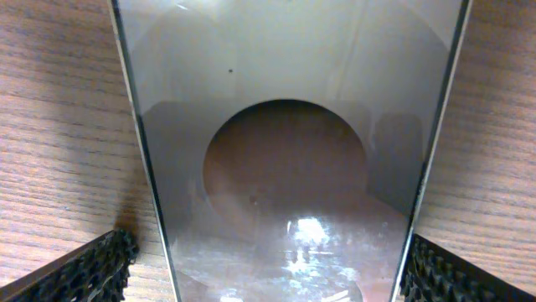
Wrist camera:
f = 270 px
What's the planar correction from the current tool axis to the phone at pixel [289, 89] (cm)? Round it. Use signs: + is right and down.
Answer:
[1, -6]
